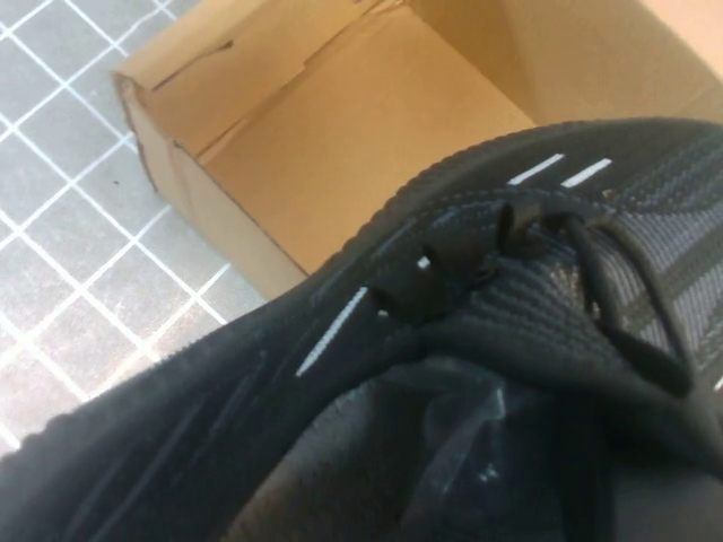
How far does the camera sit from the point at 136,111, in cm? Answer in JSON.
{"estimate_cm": 27.9}
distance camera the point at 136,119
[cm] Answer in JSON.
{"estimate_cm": 28.9}
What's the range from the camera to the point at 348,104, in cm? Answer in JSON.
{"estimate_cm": 42.2}
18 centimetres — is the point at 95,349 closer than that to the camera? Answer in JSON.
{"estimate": false}
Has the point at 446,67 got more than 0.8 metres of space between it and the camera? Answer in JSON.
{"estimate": false}
